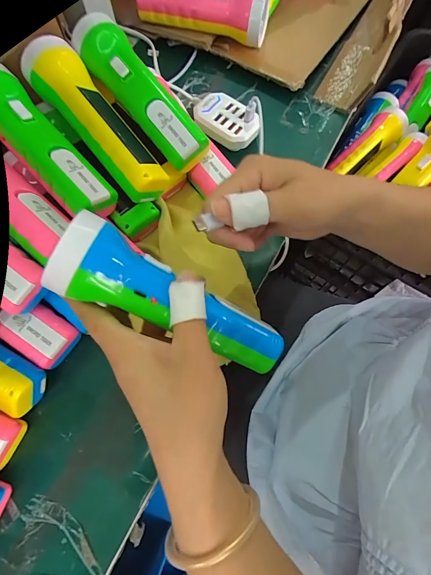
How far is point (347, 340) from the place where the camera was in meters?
0.390

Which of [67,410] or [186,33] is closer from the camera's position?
[67,410]

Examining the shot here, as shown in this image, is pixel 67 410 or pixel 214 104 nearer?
pixel 67 410

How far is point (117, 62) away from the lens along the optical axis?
29.5 cm

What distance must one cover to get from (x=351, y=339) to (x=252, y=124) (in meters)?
0.282

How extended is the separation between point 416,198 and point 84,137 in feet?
0.985

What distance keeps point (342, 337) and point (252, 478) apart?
0.647 feet

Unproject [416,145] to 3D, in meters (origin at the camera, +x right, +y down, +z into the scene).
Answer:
(0.319, -0.224, 0.497)

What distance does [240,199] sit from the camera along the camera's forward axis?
0.193 meters

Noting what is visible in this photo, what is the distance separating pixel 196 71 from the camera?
16.28 inches

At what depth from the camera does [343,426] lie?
1.128 ft

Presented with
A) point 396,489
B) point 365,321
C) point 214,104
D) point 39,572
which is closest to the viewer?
point 396,489

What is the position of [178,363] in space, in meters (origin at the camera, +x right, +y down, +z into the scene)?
(-0.021, 0.043, 0.176)

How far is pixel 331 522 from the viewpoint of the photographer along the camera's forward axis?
0.296m

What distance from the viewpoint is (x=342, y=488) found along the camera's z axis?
30.2 cm

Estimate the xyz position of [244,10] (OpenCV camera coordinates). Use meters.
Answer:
(0.035, -0.334, 0.379)

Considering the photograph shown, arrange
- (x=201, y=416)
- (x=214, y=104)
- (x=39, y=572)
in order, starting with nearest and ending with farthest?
(x=201, y=416) < (x=39, y=572) < (x=214, y=104)

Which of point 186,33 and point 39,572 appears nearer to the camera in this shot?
point 39,572

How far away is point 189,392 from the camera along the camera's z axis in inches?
6.82

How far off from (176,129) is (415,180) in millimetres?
381

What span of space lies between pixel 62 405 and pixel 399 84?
79.8cm

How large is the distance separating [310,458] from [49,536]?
241 mm

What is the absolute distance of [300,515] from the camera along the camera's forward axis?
1.020 ft
